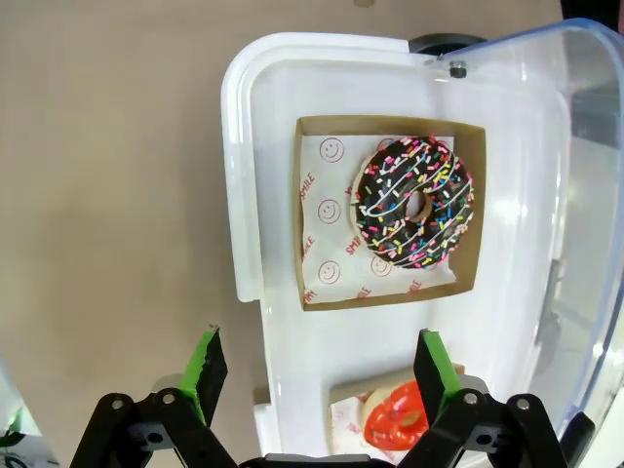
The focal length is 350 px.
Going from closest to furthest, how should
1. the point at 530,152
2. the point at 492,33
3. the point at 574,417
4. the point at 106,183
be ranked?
the point at 574,417 → the point at 106,183 → the point at 492,33 → the point at 530,152

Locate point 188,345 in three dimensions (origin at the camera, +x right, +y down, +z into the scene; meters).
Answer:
(-0.102, 0.086, 0.268)

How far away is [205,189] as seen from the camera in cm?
24.1

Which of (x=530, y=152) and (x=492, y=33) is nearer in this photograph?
(x=492, y=33)

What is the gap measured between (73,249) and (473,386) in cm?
27.5

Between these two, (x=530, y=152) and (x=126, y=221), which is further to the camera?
(x=530, y=152)

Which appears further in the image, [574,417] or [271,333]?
[271,333]

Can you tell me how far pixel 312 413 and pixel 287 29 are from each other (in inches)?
12.71

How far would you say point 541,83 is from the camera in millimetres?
259

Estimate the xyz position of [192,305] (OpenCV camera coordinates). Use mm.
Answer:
(-93, 50, 260)

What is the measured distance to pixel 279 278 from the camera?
0.258m

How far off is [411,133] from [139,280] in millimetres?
231

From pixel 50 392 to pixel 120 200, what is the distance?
0.215 m

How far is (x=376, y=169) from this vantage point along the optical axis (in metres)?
0.222

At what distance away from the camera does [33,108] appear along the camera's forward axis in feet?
0.644

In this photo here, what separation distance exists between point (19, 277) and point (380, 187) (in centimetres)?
30.1

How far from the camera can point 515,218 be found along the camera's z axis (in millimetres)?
292

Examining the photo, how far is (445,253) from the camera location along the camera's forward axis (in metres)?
0.245

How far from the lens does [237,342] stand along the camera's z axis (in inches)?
10.83

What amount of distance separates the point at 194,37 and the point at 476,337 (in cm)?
36.1

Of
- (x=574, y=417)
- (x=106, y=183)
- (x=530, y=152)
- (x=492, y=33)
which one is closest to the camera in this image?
(x=574, y=417)

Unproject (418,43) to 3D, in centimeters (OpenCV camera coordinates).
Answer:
(7.0, -13.1, 20.1)

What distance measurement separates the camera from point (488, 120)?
262 millimetres
